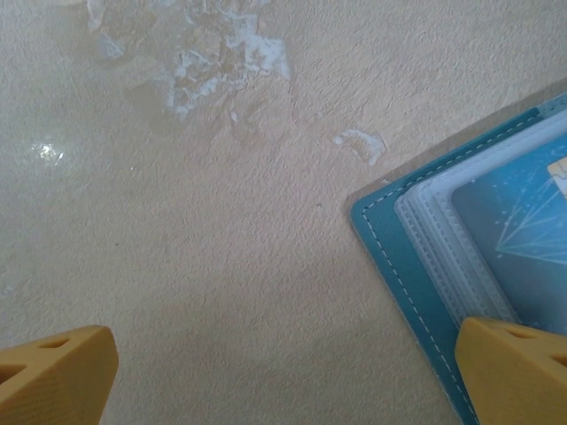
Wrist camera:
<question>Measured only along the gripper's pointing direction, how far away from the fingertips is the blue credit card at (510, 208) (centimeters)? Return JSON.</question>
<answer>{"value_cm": 1.1}</answer>
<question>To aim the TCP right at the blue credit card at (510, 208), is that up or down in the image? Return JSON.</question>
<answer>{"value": "up"}</answer>
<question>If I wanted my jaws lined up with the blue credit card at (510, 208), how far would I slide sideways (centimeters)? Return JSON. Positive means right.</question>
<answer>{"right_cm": 5.9}</answer>
